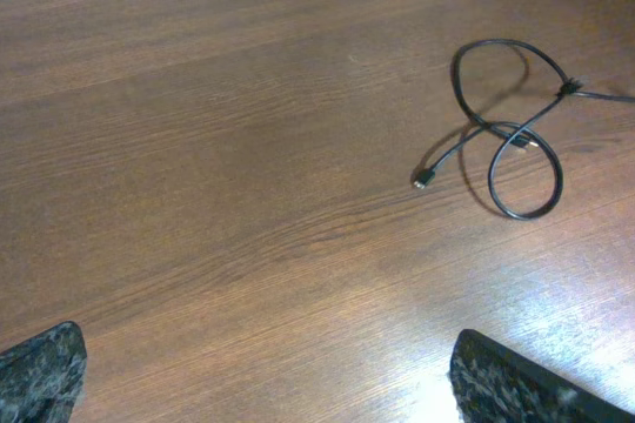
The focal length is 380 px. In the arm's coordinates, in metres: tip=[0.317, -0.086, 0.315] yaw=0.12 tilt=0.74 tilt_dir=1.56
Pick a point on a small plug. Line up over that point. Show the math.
Small plug: at (425, 175)
Where the gripper would land: (238, 326)
Error right in the picture ≈ 0.226 m
Error up in the picture ≈ 0.183 m
Picture right, in the arm's axes = (cos(yaw), sin(yaw)) = (cos(0.12), sin(0.12)) = (0.993, 0.120)
Picture up, in the arm's axes = (-sin(yaw), cos(yaw)) = (-0.120, 0.993)
Move = error right * picture right + error up * picture up = 0.226 * (0.993, 0.120) + 0.183 * (-0.120, 0.993) = (0.202, 0.209) m
Target = tip + move = (0.317, -0.086) + (0.202, 0.209) = (0.519, 0.123) m
Length of the move = sqrt(0.202^2 + 0.209^2) = 0.291 m
Lined up to begin with (within 0.02 m)? 0.291 >= 0.02, so no
